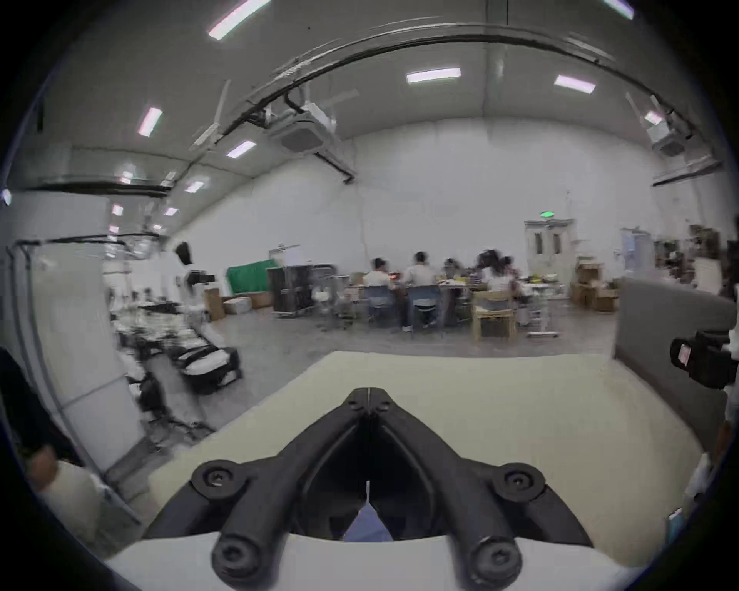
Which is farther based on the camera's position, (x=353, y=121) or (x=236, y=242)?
(x=236, y=242)

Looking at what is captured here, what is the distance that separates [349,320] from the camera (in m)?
4.572

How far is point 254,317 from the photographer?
18.810 ft

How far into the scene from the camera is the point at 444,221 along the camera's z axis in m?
5.459

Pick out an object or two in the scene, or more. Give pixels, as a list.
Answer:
- shirt [365,527]

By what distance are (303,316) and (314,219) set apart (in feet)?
11.241

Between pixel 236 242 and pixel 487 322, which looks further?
pixel 236 242

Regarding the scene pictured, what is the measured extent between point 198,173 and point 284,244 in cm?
442.9

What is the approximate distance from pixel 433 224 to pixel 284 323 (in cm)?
456.0

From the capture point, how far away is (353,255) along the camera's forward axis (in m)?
6.571

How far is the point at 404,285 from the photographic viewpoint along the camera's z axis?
3.283 meters

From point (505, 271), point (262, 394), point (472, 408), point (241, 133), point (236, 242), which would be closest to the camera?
point (472, 408)

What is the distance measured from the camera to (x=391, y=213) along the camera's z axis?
19.484 feet

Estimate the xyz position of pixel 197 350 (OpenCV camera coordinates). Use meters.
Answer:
(-2.072, 0.645, 2.053)

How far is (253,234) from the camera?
8.053 meters

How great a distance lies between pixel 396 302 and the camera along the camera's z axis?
3.600m

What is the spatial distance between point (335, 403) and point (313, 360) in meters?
1.846

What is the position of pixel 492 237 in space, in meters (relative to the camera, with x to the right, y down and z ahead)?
(3.220, -1.559, 5.067)
